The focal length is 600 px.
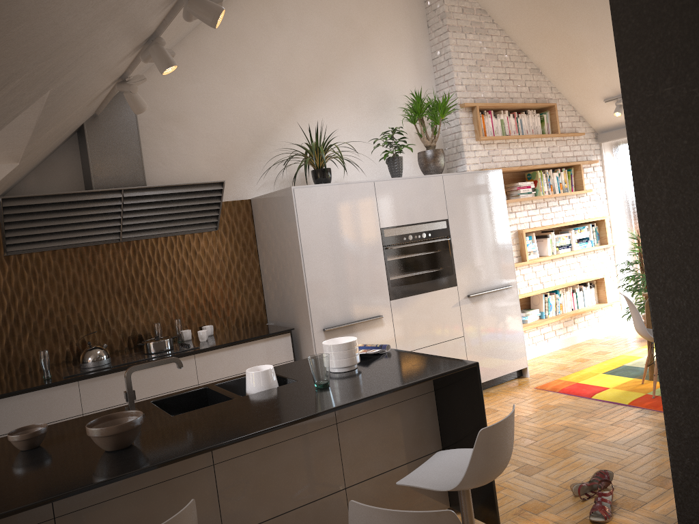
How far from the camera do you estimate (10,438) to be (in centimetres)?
238

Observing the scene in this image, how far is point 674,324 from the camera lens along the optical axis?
0.54m

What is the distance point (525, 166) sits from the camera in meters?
6.53

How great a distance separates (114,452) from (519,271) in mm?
5033

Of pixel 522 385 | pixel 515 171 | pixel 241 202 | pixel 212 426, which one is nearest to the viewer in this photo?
pixel 212 426

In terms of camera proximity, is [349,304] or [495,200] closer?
[349,304]

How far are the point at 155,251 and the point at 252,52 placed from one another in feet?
6.35

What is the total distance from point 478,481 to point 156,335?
10.2 ft

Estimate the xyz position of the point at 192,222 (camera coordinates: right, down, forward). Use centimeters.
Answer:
(-124, -11, 478)

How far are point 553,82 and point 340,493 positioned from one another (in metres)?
5.62

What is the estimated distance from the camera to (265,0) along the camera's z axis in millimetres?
5396

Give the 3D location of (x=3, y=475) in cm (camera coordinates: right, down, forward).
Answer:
(-123, 85, 215)

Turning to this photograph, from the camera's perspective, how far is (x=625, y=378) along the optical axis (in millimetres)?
5261

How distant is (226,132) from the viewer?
512 centimetres

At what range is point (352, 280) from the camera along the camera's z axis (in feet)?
15.6

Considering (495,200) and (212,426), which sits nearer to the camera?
(212,426)

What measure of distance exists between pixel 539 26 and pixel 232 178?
364 cm

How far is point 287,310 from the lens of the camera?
15.9 feet

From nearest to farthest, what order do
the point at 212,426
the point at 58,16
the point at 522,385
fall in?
the point at 58,16 → the point at 212,426 → the point at 522,385

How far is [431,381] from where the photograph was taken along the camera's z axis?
3.14 meters

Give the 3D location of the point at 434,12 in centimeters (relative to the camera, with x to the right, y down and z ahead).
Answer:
(88, -233, 628)

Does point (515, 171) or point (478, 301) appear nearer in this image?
point (478, 301)

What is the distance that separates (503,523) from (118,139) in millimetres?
3508
